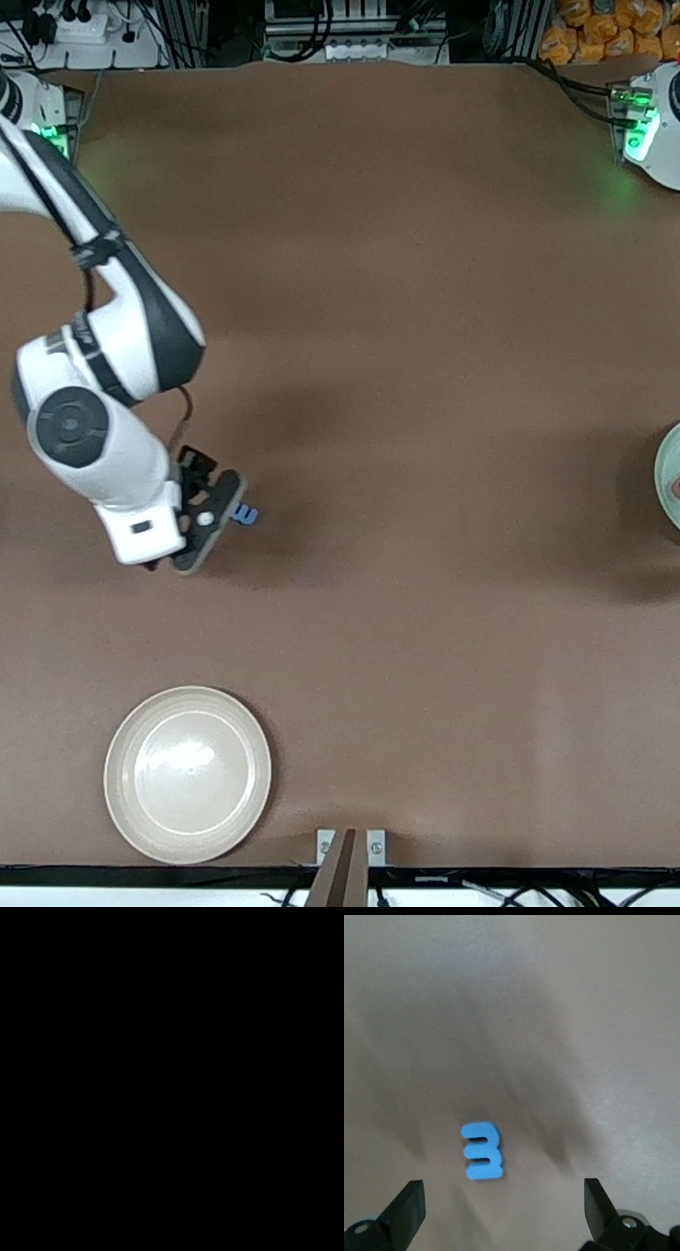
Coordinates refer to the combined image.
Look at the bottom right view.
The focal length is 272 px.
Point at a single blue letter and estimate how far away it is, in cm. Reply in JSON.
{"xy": [483, 1150], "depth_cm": 17.5}
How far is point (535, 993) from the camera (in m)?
0.17
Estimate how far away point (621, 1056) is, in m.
0.17
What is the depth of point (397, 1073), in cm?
18.4
